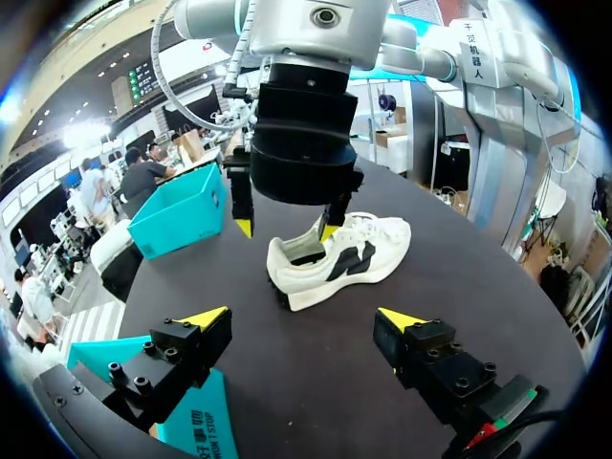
The spot at pixel [436, 311] is it farther from camera than the spot at pixel [197, 332]?
[A] Yes
[B] No
[A]
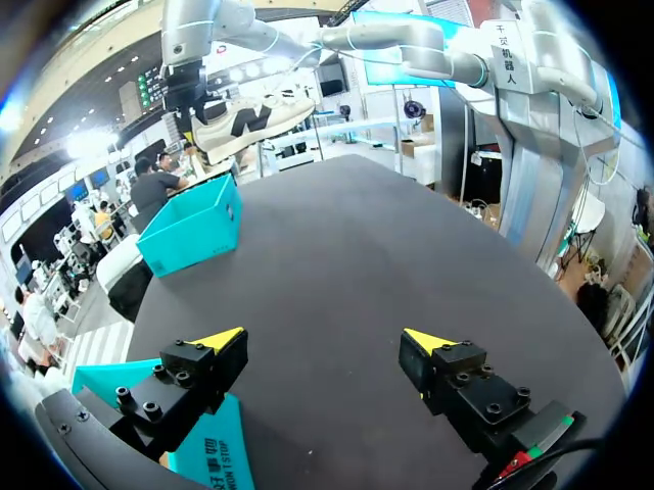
The spot at pixel [380, 176] is it farther from camera than the spot at pixel [437, 307]?
[A] Yes
[B] No
[A]
